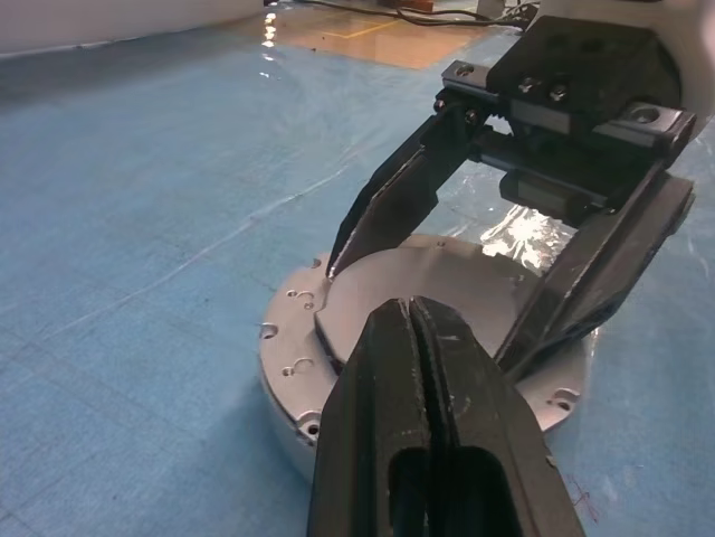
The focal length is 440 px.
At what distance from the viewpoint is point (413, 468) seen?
0.058m

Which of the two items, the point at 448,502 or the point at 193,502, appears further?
the point at 193,502

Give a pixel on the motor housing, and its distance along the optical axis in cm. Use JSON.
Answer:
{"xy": [282, 375], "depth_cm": 11.4}

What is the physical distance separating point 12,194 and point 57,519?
0.685 feet

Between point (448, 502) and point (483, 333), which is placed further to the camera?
point (483, 333)

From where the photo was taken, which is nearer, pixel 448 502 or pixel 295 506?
pixel 448 502

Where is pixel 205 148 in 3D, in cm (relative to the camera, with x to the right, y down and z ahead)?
(-11.3, -9.1, 31.1)

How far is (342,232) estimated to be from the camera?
13.6cm

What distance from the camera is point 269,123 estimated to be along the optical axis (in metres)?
0.359

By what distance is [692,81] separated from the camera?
12.5cm

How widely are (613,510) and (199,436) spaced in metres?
0.126

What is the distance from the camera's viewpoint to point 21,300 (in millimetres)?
177

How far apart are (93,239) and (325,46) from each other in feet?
1.645

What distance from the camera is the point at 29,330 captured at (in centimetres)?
16.4

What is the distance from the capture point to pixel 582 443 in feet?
0.466

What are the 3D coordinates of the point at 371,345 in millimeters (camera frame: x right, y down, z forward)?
(2, 12, 76)

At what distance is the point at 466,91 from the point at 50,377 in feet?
0.556

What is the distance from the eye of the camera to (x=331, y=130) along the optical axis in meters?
0.356
